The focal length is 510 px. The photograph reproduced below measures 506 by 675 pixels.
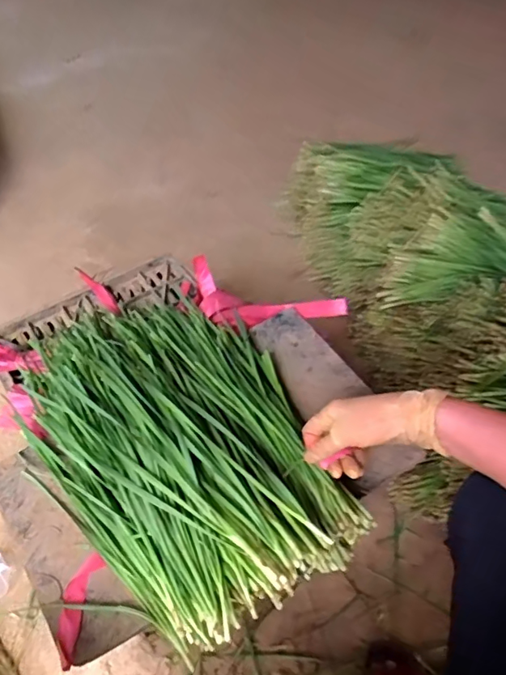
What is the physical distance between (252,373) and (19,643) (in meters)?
0.54

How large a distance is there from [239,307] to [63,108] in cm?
121.5

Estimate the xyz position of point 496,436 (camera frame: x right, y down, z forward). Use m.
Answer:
(0.193, 0.085, 0.442)

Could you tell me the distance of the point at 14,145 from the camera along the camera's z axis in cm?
148.9

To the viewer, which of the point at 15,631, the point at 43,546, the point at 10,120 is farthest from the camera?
the point at 10,120

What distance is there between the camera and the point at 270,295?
119.4 centimetres

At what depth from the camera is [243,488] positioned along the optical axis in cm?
45.1

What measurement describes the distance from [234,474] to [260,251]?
33.16 inches

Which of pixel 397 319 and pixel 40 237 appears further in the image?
pixel 40 237

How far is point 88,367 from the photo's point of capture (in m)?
0.60

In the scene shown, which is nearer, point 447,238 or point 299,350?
point 299,350

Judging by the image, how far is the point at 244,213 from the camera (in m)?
1.64

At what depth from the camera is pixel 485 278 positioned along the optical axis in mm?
818

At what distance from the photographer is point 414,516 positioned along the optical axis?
0.88 meters

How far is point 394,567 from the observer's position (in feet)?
2.62

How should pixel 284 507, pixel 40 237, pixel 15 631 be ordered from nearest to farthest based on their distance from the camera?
1. pixel 284 507
2. pixel 15 631
3. pixel 40 237

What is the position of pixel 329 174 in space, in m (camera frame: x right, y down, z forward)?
(0.134, -0.297, 1.069)

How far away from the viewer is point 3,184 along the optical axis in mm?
1368

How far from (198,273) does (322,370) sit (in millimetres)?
228

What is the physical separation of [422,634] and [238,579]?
1.495 ft

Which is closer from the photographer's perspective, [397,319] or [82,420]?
[82,420]

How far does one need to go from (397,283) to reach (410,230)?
77 millimetres

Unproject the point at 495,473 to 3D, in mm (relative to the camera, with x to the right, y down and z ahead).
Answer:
(197, 116, 447)
